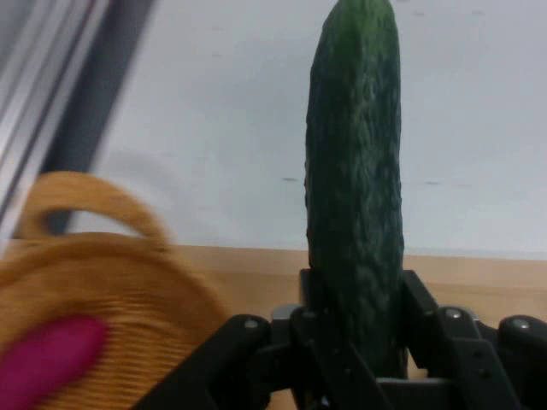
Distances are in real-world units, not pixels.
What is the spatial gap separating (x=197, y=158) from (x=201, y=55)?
4.44 inches

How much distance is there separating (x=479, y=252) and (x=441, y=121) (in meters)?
0.115

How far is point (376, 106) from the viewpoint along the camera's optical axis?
153 millimetres

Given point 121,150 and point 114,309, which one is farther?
point 121,150

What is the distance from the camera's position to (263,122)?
453mm

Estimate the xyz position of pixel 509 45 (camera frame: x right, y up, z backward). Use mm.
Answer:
(198, 133, -438)

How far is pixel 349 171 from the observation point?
150 millimetres

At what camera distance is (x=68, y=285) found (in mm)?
326

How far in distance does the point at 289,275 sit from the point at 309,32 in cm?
24.3

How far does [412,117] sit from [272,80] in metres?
0.129

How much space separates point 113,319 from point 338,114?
0.237 m

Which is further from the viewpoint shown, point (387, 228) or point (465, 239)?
point (465, 239)

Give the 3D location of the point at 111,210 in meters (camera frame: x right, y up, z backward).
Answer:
(-0.096, -0.004, -0.308)

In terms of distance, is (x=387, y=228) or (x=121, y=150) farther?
(x=121, y=150)

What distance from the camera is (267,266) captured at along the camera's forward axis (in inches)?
14.53

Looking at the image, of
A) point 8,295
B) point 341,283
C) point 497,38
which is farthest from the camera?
point 497,38

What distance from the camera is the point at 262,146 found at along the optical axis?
17.48 inches

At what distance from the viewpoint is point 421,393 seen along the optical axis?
10.9 centimetres

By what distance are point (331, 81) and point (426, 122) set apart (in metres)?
0.293

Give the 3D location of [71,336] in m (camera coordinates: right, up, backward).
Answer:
(-0.125, -0.082, -0.322)

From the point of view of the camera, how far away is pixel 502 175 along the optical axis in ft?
1.292

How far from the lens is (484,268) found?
0.349 m

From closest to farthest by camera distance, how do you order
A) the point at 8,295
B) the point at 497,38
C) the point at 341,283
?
the point at 341,283
the point at 8,295
the point at 497,38
